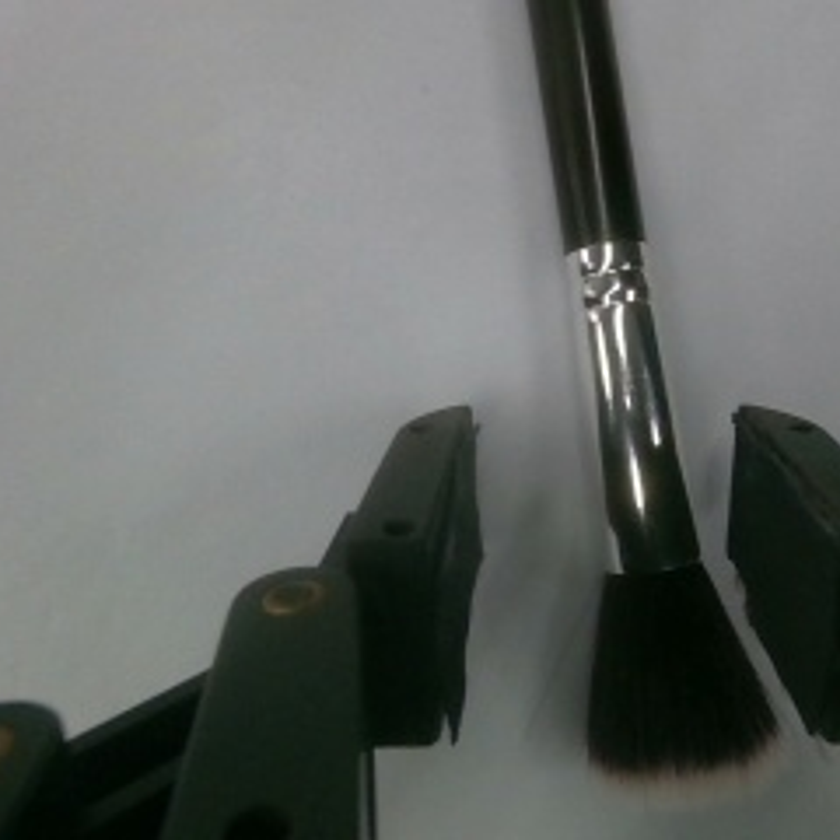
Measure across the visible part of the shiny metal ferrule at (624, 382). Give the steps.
Real size ≈ 4.2 cm
Edge pixels: (598, 243), (660, 570)
Apparent size = √((660 − 598)² + (570 − 243)²) = 333 px
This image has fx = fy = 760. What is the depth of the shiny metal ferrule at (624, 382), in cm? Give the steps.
Distance = focal length × real size / apparent size = 760 × 4.2 / 333 = 9.6 cm
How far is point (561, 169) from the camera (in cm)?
11.0
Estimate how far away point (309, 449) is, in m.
0.114
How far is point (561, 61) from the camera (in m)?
0.110
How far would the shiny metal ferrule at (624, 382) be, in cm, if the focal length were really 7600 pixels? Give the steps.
Distance = focal length × real size / apparent size = 7600 × 4.2 / 333 = 95.9 cm
